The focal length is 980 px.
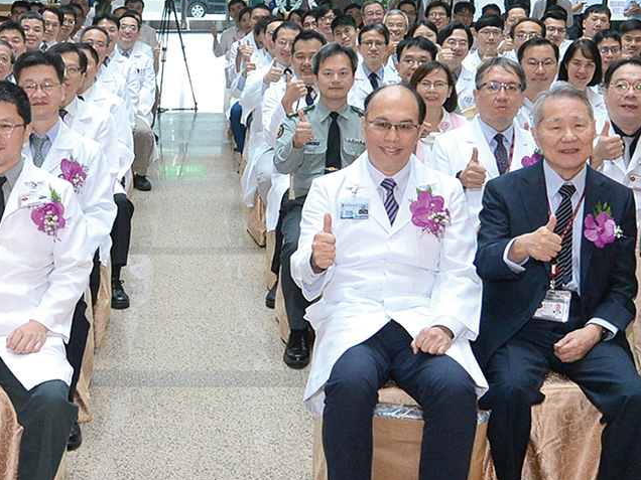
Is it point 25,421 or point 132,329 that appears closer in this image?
point 25,421

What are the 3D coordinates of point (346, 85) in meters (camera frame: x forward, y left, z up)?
(4.81, -0.11, 0.76)

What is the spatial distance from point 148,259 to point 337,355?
10.5ft

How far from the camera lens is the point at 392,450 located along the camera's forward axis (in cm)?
329

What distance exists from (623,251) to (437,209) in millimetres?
613

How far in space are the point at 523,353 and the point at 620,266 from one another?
1.47ft

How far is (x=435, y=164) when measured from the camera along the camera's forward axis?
4.39 metres

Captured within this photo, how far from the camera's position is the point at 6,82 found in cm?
345

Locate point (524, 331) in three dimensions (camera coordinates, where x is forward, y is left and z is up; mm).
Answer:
(3522, -655, -294)

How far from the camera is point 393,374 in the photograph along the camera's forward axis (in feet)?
11.0

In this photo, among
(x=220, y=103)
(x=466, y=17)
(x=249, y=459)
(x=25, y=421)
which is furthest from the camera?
(x=220, y=103)

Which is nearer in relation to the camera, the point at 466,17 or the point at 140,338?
the point at 140,338

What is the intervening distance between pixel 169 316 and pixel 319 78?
1.54m

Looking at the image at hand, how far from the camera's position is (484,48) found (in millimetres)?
7085

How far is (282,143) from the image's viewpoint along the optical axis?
4.91 m

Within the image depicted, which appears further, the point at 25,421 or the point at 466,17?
the point at 466,17

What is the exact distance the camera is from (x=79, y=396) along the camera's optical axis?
379 cm

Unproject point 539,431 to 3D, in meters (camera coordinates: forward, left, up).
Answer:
(3.45, -0.68, -0.61)

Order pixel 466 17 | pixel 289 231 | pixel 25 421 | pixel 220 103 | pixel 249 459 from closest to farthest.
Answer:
1. pixel 25 421
2. pixel 249 459
3. pixel 289 231
4. pixel 466 17
5. pixel 220 103

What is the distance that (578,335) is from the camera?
11.3 feet

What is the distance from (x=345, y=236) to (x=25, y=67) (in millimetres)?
1637

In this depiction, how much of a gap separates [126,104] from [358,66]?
2037 mm

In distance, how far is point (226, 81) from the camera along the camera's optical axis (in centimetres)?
1107
